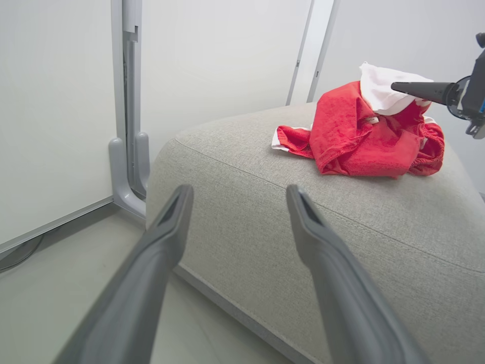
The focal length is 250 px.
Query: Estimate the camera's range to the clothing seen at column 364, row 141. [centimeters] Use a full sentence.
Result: The distance between the lens and the clothing seen at column 364, row 141 is 34.2 centimeters.
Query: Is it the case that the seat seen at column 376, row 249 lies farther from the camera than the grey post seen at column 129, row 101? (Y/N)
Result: N
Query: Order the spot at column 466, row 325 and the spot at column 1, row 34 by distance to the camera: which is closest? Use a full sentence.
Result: In the comparison between the spot at column 466, row 325 and the spot at column 1, row 34, the closer to the camera is the spot at column 466, row 325.
